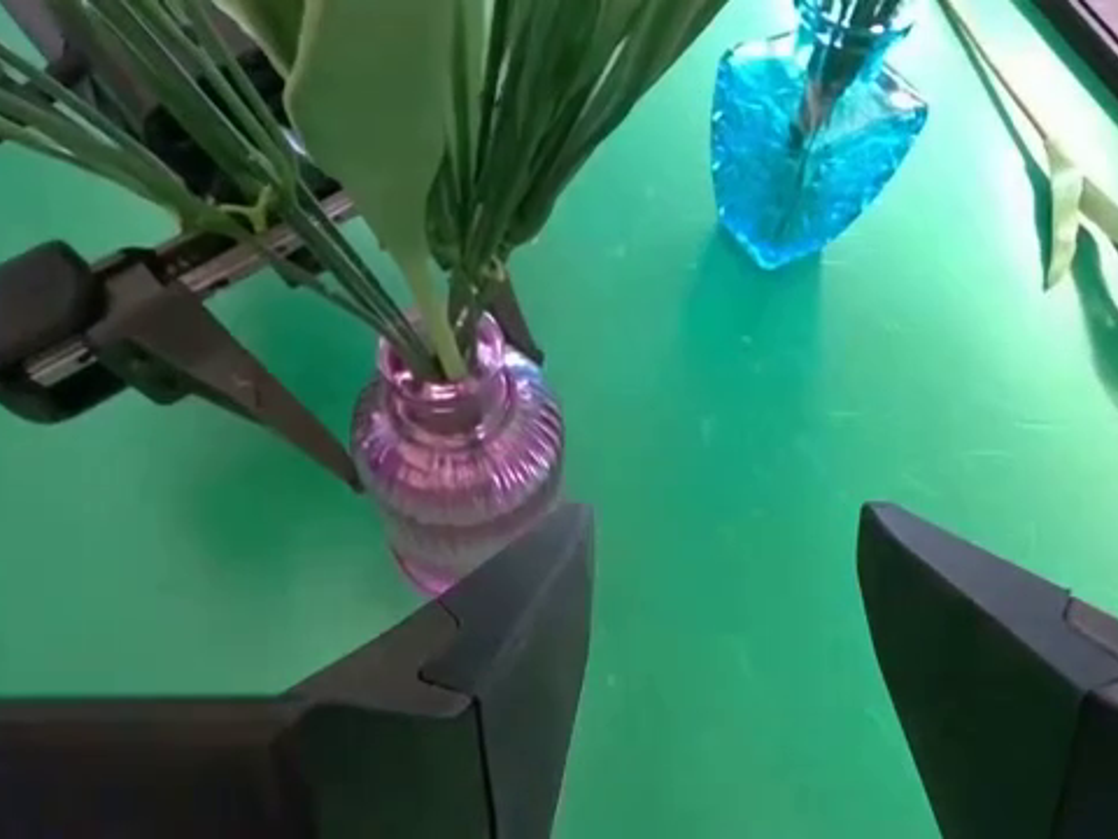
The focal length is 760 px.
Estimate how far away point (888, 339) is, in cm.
36.6
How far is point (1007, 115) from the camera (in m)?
0.463
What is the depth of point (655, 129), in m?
0.416
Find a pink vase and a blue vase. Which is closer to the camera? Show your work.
Pink vase: at (457, 443), depth: about 19.1 cm
Blue vase: at (821, 115), depth: about 29.7 cm
Compare the depths: 19.1 < 29.7
Closer: pink vase
